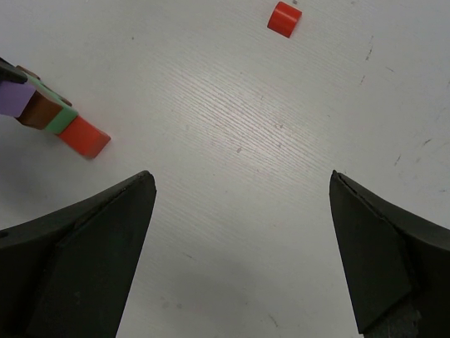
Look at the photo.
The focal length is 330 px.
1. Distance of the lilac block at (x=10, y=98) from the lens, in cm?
Maybe 25.7 centimetres.
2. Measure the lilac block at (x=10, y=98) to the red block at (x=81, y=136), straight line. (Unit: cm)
Roughly 8.9 centimetres in a straight line.
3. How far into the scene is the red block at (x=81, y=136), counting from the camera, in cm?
Its depth is about 34.0 centimetres.
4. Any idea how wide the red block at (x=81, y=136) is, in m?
Roughly 0.040 metres.
